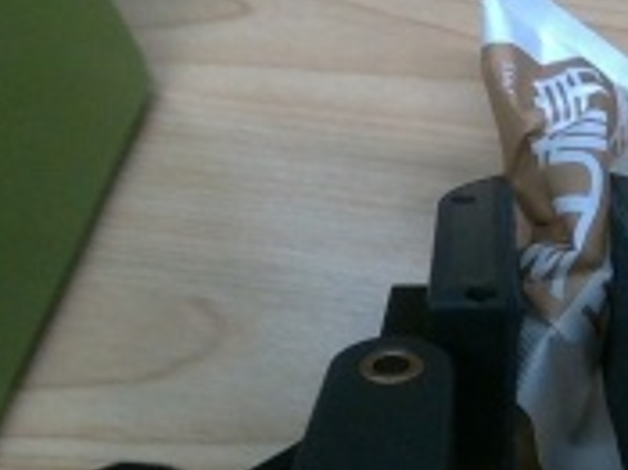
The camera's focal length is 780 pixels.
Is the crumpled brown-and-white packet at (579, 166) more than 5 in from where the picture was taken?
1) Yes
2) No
2
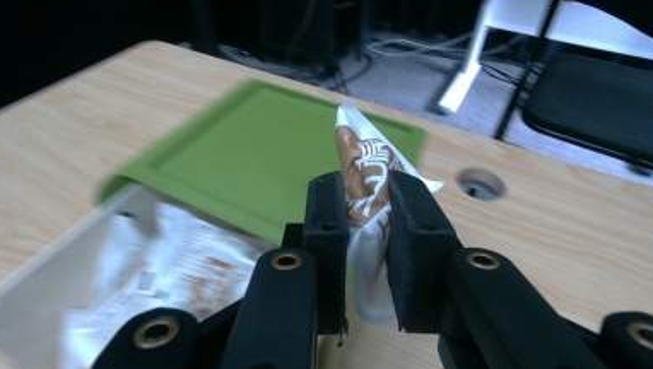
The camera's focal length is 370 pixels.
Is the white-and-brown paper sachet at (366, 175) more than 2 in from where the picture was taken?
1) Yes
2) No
1
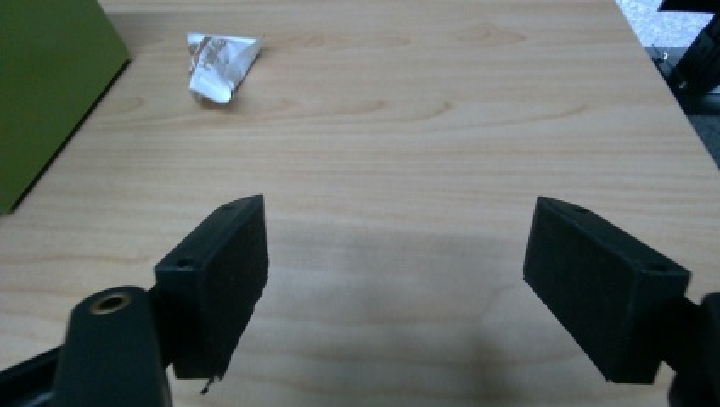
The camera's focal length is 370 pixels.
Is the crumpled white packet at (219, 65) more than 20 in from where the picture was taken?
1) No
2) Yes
1
